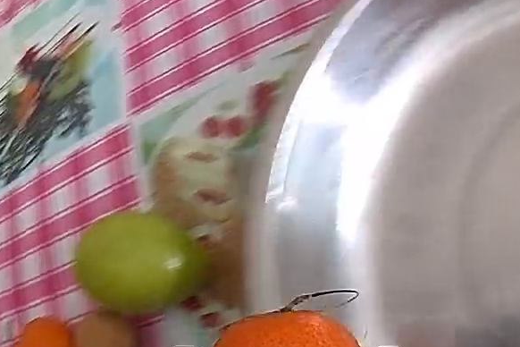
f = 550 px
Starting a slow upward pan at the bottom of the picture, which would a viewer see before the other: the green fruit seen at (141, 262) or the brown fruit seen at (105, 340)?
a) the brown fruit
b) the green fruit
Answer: a
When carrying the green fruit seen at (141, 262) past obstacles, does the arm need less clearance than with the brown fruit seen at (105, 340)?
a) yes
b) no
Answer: b
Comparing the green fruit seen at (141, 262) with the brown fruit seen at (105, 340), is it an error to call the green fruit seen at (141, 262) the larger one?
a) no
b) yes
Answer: a
